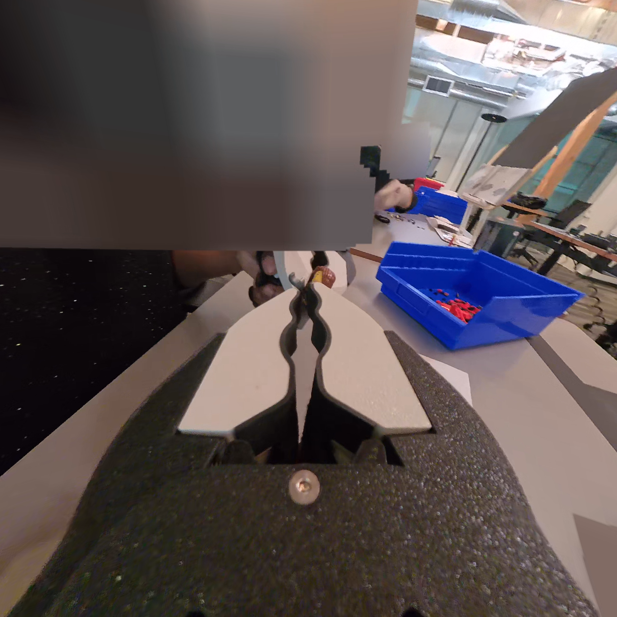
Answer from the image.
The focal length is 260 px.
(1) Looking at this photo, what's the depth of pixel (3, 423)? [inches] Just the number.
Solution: 7.2
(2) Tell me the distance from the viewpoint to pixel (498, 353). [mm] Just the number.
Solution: 444
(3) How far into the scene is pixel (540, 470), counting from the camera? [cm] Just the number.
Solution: 27.2
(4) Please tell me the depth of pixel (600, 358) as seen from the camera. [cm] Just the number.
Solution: 51.6
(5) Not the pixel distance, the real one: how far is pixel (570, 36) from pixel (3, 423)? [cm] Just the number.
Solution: 540.0
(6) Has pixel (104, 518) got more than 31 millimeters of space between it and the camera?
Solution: Yep
